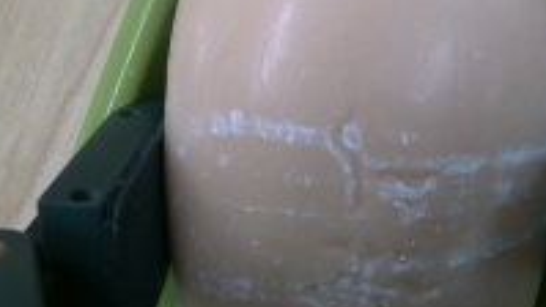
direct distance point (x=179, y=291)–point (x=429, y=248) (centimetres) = 3.5
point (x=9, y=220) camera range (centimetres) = 13.8
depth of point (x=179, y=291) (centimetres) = 8.5
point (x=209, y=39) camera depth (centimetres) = 7.4
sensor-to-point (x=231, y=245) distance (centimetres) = 7.4
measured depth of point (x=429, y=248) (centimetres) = 7.2
